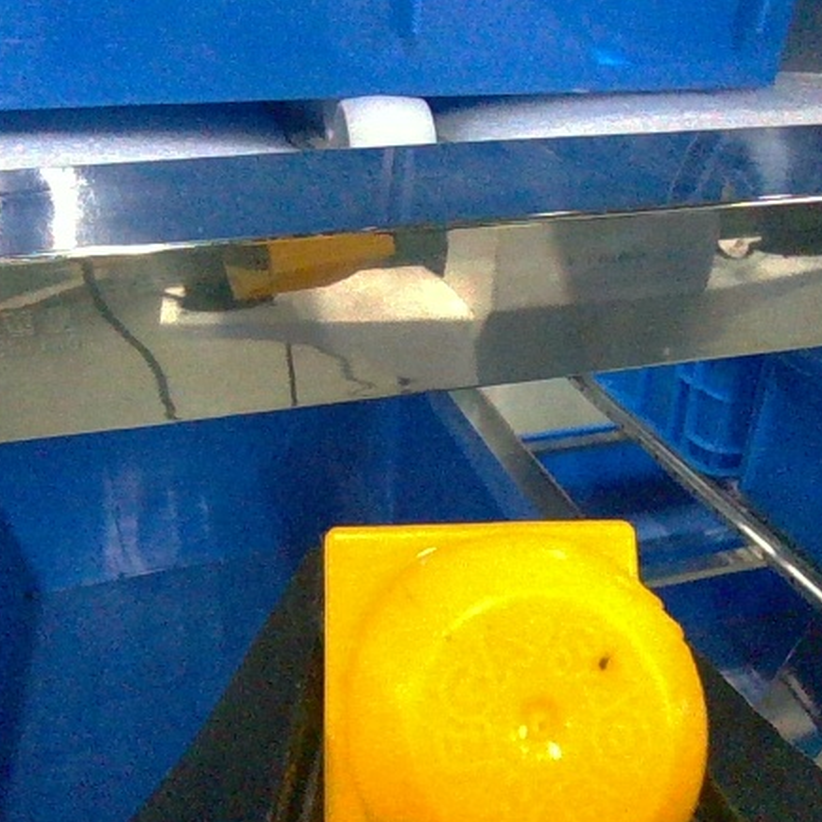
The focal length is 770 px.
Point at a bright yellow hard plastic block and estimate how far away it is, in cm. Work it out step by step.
Position in the image: (513, 688)
Opposite edges: (344, 684), (700, 684)
Apparent size = 700 − 344 = 356 px
True size ≈ 3.0 cm
Distance = focal length × true size ÷ apparent size = 770 × 3.0 ÷ 356 = 6.5 cm
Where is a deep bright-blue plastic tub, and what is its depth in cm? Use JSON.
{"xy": [82, 579], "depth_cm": 61.8}
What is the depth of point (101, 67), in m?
0.18
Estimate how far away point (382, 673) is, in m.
0.06
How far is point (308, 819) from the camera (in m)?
0.07
